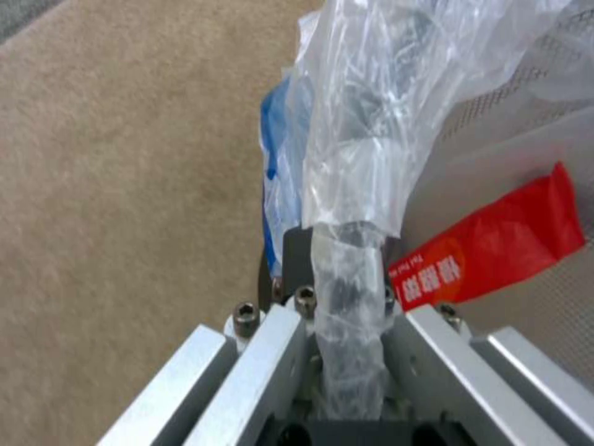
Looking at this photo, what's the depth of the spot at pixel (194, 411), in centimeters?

about 7.0 cm

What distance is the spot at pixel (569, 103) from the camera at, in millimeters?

about 169 mm

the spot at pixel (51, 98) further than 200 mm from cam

yes

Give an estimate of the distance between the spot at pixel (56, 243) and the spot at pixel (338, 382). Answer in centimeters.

about 34.8 cm

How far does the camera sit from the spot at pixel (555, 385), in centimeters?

about 6.7 cm

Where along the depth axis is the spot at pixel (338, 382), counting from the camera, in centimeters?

about 9.3 cm

